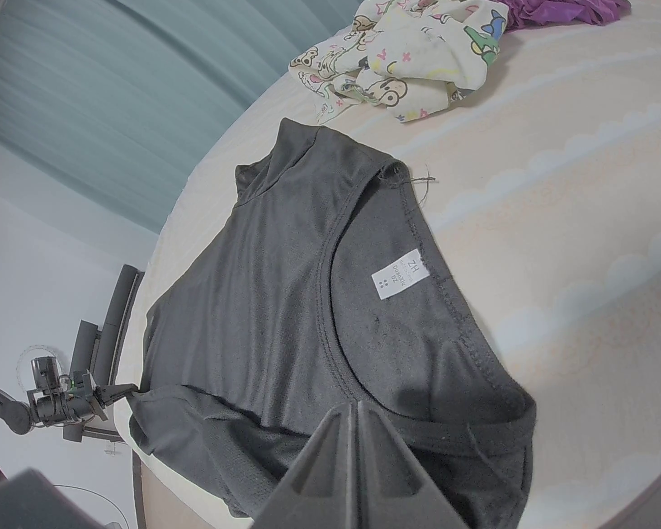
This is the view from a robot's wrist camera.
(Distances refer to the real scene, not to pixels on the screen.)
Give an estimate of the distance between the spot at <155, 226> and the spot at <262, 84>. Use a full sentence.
The estimated distance from the spot at <262, 84> to the spot at <155, 226> is 72.1 in.
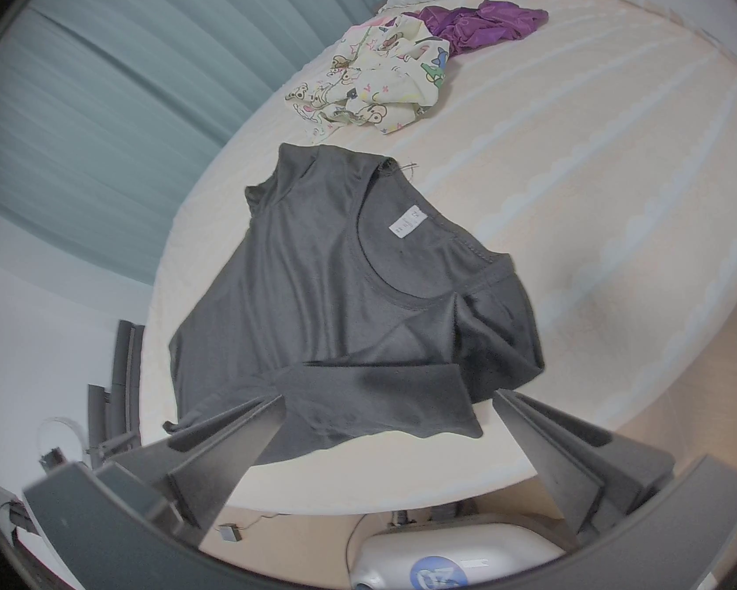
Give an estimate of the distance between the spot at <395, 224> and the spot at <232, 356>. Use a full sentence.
The estimated distance from the spot at <232, 356> to the spot at <395, 224> is 10.8 in.
